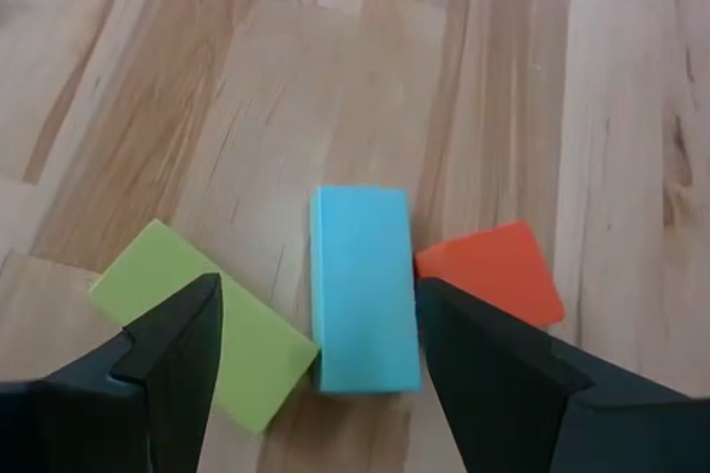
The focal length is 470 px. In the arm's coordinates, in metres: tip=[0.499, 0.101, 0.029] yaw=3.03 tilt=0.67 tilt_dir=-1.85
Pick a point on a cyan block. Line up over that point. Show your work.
Cyan block: at (363, 287)
Where the gripper would land: (315, 312)
Error right in the image: about 0.014 m
Error up in the image: about 0.007 m
Image right, in the arm's axes = (cos(yaw), sin(yaw)) = (cos(3.03), sin(3.03)) = (-0.994, 0.111)
Image up, in the arm's axes = (-sin(yaw), cos(yaw)) = (-0.111, -0.994)
Move = error right * image right + error up * image up = 0.014 * (-0.994, 0.111) + 0.007 * (-0.111, -0.994) = (-0.015, -0.005) m
Target = tip + move = (0.499, 0.101) + (-0.015, -0.005) = (0.484, 0.096) m
Distance to move = sqrt((-0.015)^2 + (-0.005)^2) = 0.016 m
Lined up before moving (within 0.02 m)? 0.016 < 0.02, so yes
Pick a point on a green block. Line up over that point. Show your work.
Green block: at (254, 353)
Where the gripper would land: (315, 312)
Error right in the image: about -0.018 m
Error up in the image: about -0.012 m
Image right, in the arm's axes = (cos(yaw), sin(yaw)) = (cos(3.03), sin(3.03)) = (-0.994, 0.111)
Image up, in the arm's axes = (-sin(yaw), cos(yaw)) = (-0.111, -0.994)
Move = error right * image right + error up * image up = -0.018 * (-0.994, 0.111) + (-0.012) * (-0.111, -0.994) = (0.019, 0.010) m
Target = tip + move = (0.499, 0.101) + (0.019, 0.010) = (0.518, 0.111) m
Distance to move = sqrt(0.019^2 + 0.010^2) = 0.021 m
Lined up before moving (within 0.02 m)? 0.021 >= 0.02, so no
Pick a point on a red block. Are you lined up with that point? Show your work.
Red block: at (492, 273)
Where the gripper would land: (315, 312)
Error right in the image: about 0.047 m
Error up in the image: about 0.009 m
Image right, in the arm's axes = (cos(yaw), sin(yaw)) = (cos(3.03), sin(3.03)) = (-0.994, 0.111)
Image up, in the arm's axes = (-sin(yaw), cos(yaw)) = (-0.111, -0.994)
Move = error right * image right + error up * image up = 0.047 * (-0.994, 0.111) + 0.009 * (-0.111, -0.994) = (-0.048, -0.004) m
Target = tip + move = (0.499, 0.101) + (-0.048, -0.004) = (0.451, 0.097) m
Distance to move = sqrt((-0.048)^2 + (-0.004)^2) = 0.048 m
Lined up (within 0.02 m)? 0.048 >= 0.02, so no
